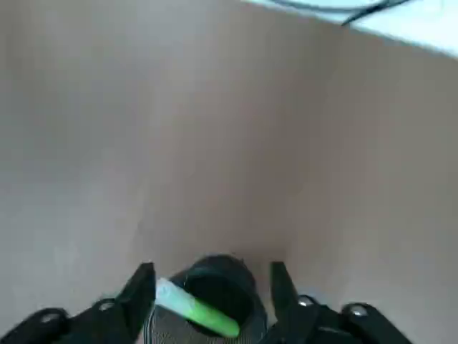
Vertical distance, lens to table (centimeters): 30.6
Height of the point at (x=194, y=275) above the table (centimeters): 9.0
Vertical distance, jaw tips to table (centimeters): 14.4
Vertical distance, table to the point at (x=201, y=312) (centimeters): 8.3
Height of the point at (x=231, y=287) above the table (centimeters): 7.2
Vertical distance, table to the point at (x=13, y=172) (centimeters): 0.0
